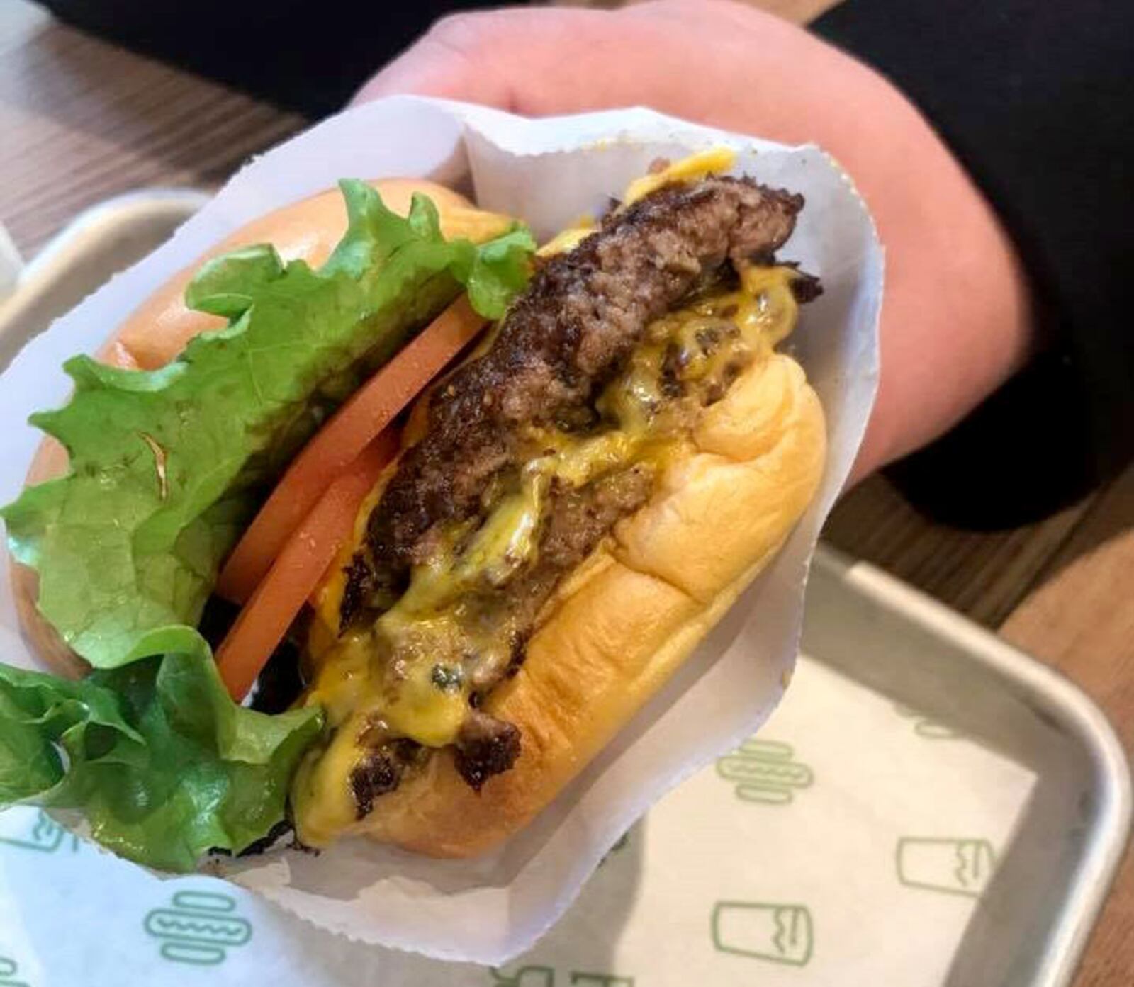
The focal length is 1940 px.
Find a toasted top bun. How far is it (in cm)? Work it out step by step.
Location: (631, 612)
Edges: (427, 852), (812, 390)
Apparent size = √((812 − 427)² + (852 − 390)²) = 601 px
Physical size ≈ 9.4 cm
Distance from the camera = focal length × physical size ÷ apparent size = 1940 × 9.4 ÷ 601 = 30.3 cm
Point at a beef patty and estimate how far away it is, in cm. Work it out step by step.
Location: (568, 343)
Edges: (368, 534), (752, 181)
Apparent size = √((752 − 368)² + (534 − 181)²) = 522 px
Physical size ≈ 8.0 cm
Distance from the camera = focal length × physical size ÷ apparent size = 1940 × 8.0 ÷ 522 = 29.7 cm
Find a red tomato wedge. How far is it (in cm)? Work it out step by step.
Location: (344, 444)
Edges: (217, 591), (468, 304)
Apparent size = √((468 − 217)² + (591 − 304)²) = 381 px
Physical size ≈ 5.9 cm
Distance from the camera = focal length × physical size ÷ apparent size = 1940 × 5.9 ÷ 381 = 30.0 cm
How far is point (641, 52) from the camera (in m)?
0.384
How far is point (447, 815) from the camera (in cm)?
31.0
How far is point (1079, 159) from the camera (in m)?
0.379
